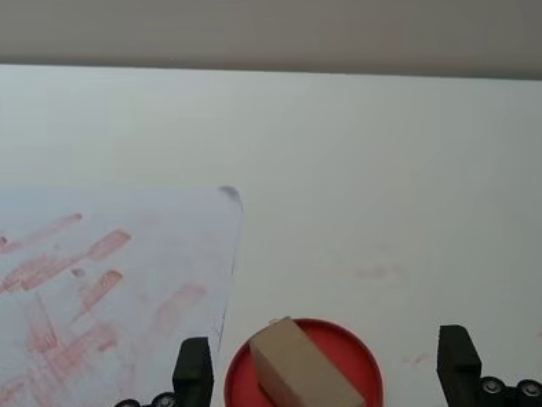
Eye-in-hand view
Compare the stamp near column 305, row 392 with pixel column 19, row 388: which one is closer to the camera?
The stamp near column 305, row 392, it seems.

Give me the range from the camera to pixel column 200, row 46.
Looks like 39.7 cm.

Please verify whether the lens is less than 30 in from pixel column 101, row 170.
yes

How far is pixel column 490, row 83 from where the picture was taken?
36.6 cm.

